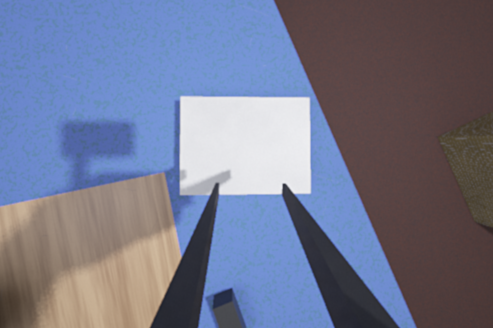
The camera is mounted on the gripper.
(1) Closer to the TCP: the box located at (244, 145) or the block located at (230, 319)?
Solution: box
(2) How far away along the pointing direction is the point at (79, 196) from the gripper fingertips (cm)?
Solution: 7.5
(3) Compute the lateral displacement of the point at (79, 196) from the center of the fingertips. Use cm. Count left as positive.
Solution: +18.1
(4) How much do I need to move up or down, in my own frame, to center the gripper on the point at (79, 196) (cm)? Count up as positive.
Solution: -4.8
